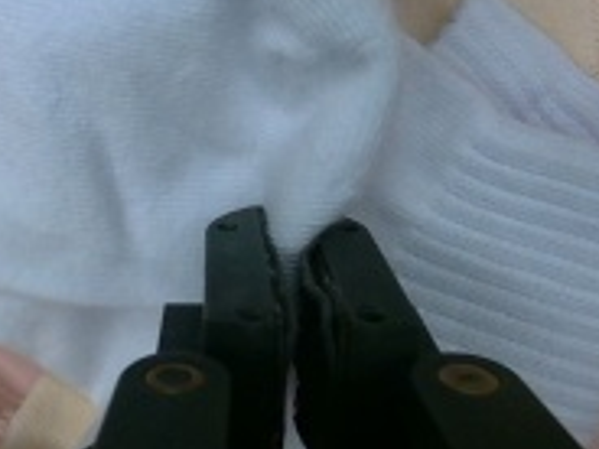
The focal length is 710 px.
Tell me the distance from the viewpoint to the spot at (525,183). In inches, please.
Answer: The depth of the spot at (525,183) is 3.9 in.
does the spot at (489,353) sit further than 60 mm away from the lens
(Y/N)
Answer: Y
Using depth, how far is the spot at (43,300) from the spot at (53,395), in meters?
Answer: Taking depth into account, the spot at (43,300) and the spot at (53,395) are 0.035 m apart.
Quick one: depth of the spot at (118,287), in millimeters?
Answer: In camera coordinates, the spot at (118,287) has a depth of 92 mm.
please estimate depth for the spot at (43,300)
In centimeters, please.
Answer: The range from the camera to the spot at (43,300) is 9.3 cm.
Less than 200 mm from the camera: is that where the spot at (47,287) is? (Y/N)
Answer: Y
